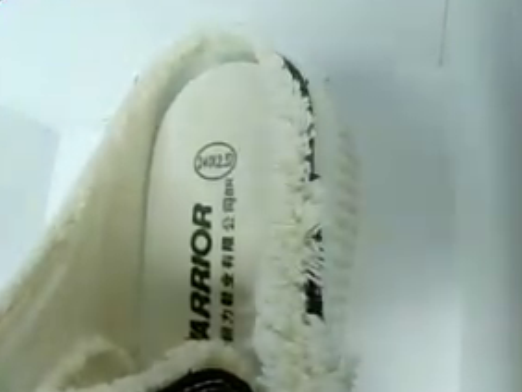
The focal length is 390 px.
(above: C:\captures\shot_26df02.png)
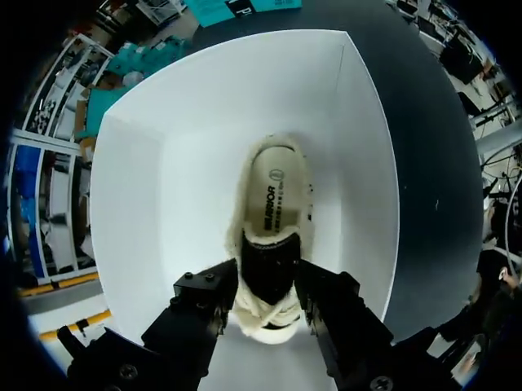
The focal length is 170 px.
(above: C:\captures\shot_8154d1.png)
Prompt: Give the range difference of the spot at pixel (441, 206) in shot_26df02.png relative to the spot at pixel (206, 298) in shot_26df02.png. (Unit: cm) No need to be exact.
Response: 9

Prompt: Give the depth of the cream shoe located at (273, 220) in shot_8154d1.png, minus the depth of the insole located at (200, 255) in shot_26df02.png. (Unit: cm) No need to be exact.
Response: 10

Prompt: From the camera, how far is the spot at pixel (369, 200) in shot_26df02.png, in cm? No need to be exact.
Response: 20

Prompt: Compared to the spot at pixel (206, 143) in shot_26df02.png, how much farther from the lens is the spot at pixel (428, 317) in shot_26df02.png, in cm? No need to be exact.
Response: 9

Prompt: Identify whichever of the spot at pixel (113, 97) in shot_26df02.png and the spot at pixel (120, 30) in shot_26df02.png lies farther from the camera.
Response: spot at pixel (113, 97) in shot_26df02.png

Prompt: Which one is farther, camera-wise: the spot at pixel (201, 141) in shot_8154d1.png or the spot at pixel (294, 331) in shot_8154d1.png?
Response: spot at pixel (201, 141) in shot_8154d1.png

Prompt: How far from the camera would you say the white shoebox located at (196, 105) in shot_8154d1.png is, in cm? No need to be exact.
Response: 18

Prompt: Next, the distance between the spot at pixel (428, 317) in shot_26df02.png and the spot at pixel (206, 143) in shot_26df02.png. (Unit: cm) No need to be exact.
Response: 15

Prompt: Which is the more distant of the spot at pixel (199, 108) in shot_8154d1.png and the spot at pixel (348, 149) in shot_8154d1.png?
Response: spot at pixel (199, 108) in shot_8154d1.png

